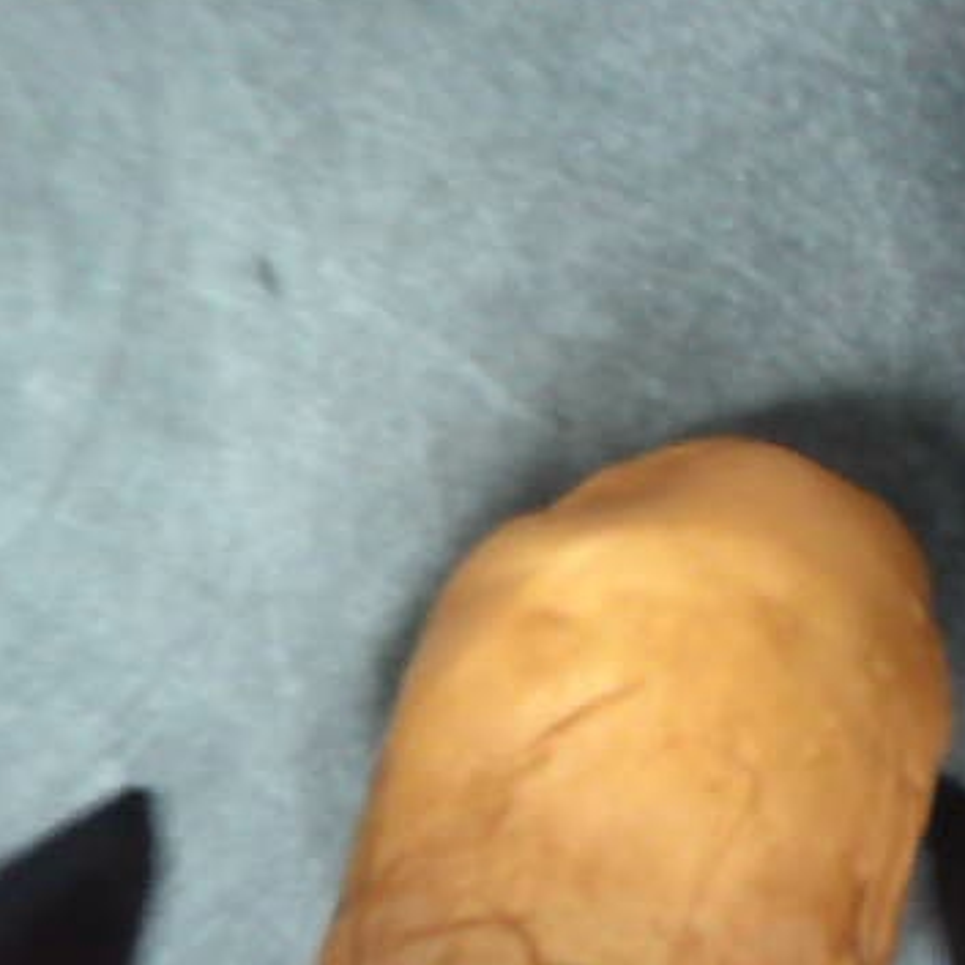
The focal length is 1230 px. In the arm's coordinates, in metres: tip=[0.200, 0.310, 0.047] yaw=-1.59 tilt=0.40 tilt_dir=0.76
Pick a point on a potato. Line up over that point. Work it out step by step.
Potato: at (608, 952)
Where the gripper would land: (545, 822)
Error right in the picture: about 0.011 m
Error up in the picture: about -0.002 m
Picture right, in the arm's axes = (cos(yaw), sin(yaw)) = (cos(-1.59), sin(-1.59)) = (-0.019, -1.000)
Picture up, in the arm's axes = (-sin(yaw), cos(yaw)) = (1.000, -0.019)
Move = error right * picture right + error up * picture up = 0.011 * (-0.019, -1.000) + (-0.002) * (1.000, -0.019) = (-0.002, -0.011) m
New position = tip + move = (0.200, 0.310) + (-0.002, -0.011) = (0.198, 0.299) m
Distance to move = sqrt((-0.002)^2 + (-0.011)^2) = 0.011 m
Lined up before the move (within 0.02 m)? 0.011 < 0.02, so yes
